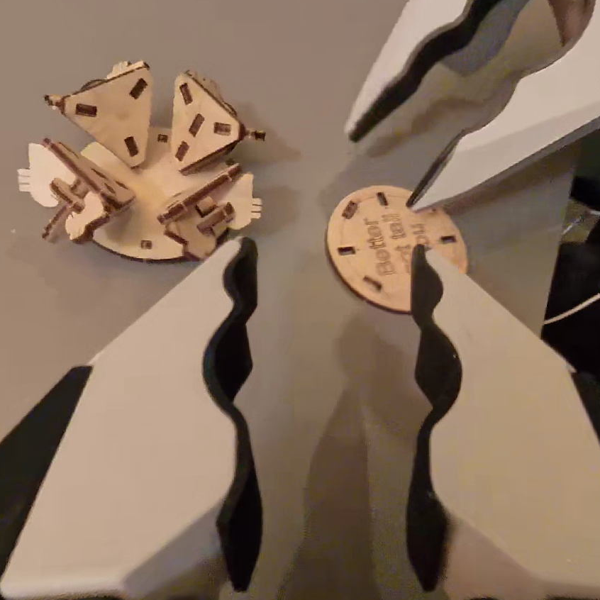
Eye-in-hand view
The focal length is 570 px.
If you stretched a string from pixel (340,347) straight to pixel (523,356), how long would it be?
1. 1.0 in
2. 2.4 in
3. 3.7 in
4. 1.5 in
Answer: 3
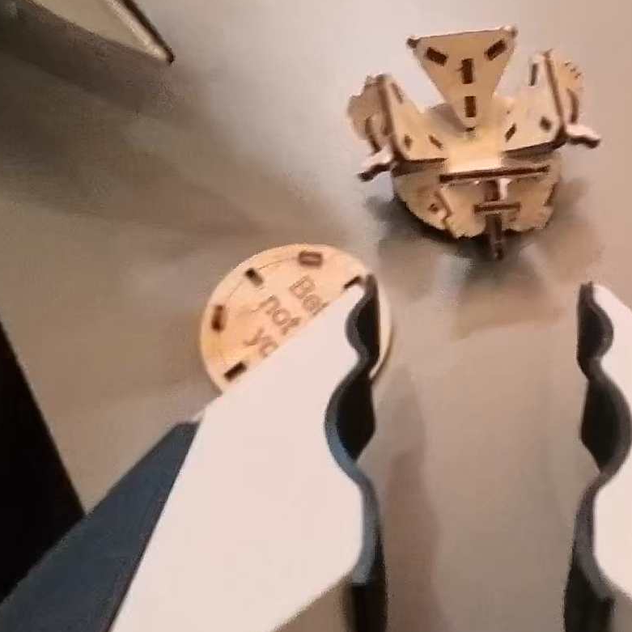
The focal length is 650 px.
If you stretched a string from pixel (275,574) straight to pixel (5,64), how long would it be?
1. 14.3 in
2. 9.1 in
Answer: 2
